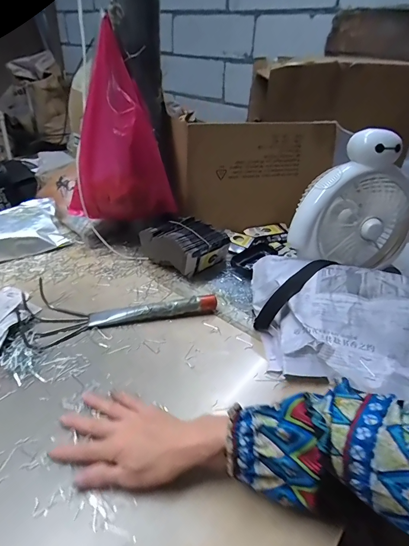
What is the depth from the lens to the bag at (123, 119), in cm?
62.6
